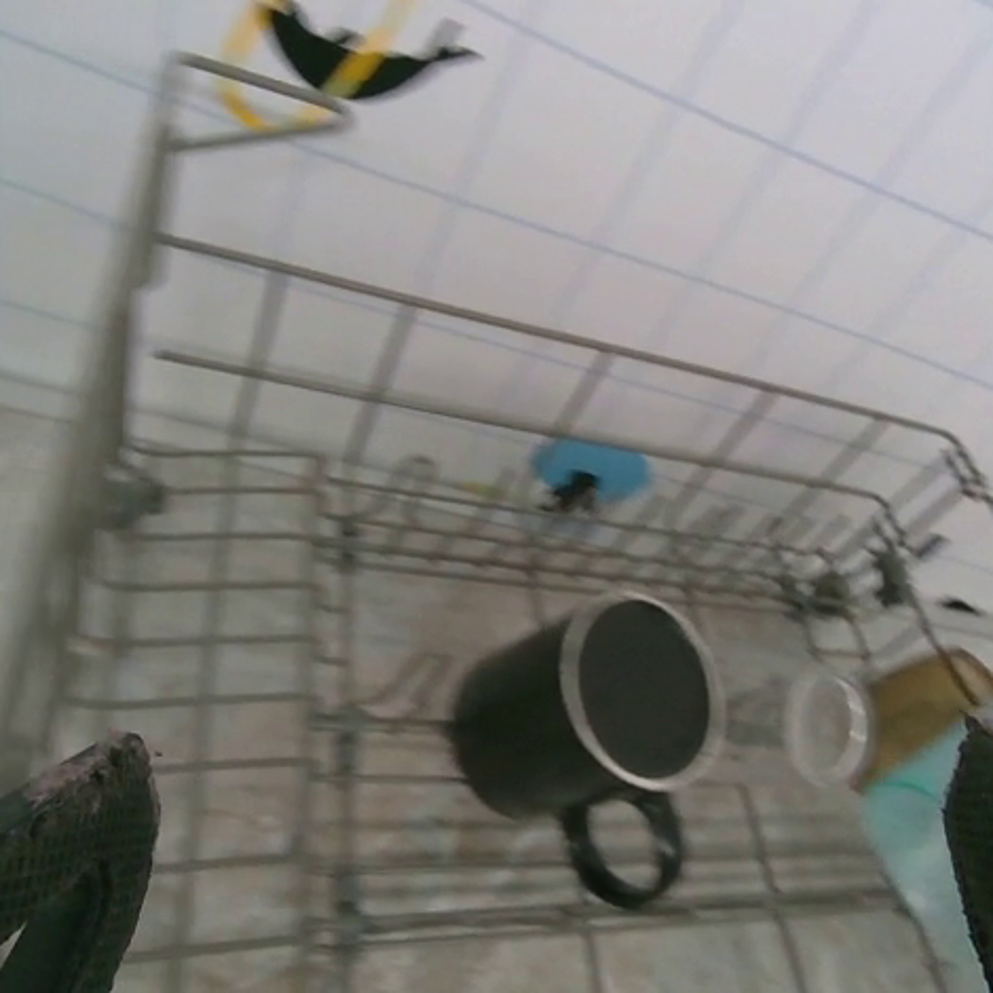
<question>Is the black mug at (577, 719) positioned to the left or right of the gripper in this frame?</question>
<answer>Right</answer>
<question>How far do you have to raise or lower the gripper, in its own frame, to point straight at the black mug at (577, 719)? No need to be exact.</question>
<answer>6 in down</answer>
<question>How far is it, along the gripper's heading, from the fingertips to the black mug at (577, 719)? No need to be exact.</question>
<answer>7 in</answer>
